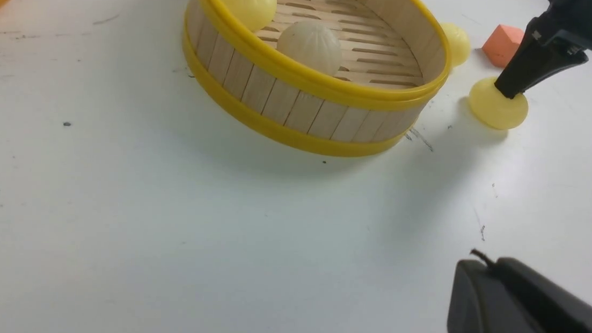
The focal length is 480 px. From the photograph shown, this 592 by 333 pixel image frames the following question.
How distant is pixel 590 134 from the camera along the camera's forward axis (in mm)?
564

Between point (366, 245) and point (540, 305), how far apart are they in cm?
24.2

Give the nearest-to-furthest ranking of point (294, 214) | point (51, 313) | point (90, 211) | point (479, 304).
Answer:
point (479, 304), point (51, 313), point (90, 211), point (294, 214)

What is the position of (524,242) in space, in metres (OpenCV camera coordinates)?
(0.187, 0.063, 0.397)

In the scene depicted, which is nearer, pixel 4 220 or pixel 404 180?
pixel 4 220

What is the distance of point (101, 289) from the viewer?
0.825 ft

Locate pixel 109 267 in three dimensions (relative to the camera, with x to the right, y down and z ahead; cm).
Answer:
(-10.0, 5.4, 26.0)

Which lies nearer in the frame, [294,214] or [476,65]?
[294,214]

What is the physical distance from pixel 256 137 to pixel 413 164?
0.463 feet

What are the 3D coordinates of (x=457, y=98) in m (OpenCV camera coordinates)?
(0.170, -0.071, 0.510)

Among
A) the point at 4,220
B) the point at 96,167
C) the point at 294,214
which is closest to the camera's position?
the point at 4,220

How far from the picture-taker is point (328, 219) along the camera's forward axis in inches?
13.29

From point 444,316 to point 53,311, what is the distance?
23.2 cm

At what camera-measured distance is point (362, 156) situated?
0.395 m

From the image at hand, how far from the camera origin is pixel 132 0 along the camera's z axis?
0.417m

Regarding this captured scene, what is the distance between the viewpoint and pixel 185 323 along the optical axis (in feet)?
0.837

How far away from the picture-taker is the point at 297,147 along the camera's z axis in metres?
0.373

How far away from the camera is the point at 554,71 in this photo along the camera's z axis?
1.407 ft

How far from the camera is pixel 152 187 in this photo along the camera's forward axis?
0.993ft

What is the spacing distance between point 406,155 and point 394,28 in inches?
5.84

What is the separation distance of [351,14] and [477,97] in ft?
0.497

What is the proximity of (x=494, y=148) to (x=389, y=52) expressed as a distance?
5.47 inches

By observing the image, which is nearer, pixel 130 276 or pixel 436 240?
pixel 130 276
